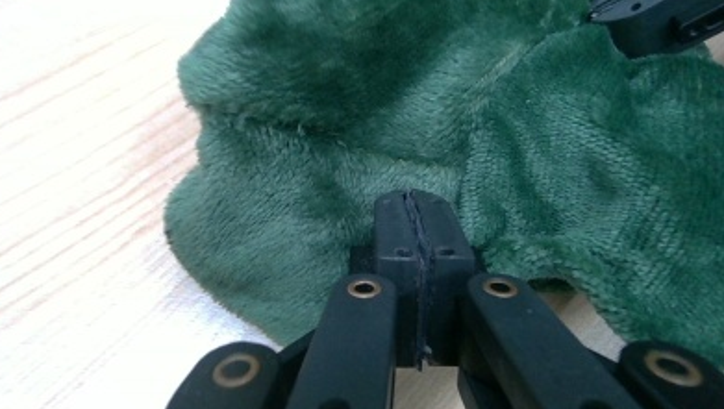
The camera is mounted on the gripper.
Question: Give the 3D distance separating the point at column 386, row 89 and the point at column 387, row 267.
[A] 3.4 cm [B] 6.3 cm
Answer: B

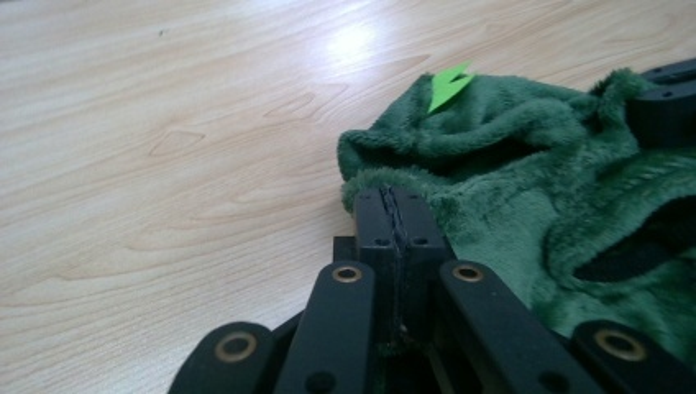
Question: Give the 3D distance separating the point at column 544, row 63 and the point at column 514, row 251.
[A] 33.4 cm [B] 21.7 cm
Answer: B

